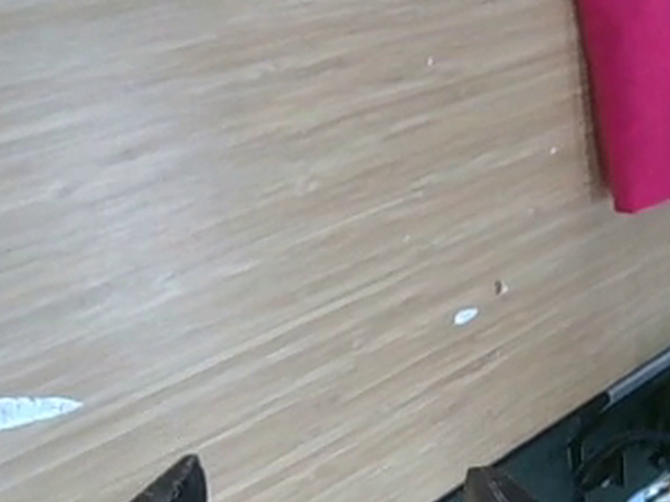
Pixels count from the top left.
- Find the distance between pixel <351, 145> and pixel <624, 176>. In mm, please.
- 187 mm
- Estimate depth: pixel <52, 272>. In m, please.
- 0.321 m
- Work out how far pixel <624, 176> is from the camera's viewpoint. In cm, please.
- 49.9 cm
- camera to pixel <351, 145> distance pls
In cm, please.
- 39.8 cm
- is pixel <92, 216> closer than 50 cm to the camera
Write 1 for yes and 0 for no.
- 1
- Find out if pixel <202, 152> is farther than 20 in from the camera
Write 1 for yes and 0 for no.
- 0
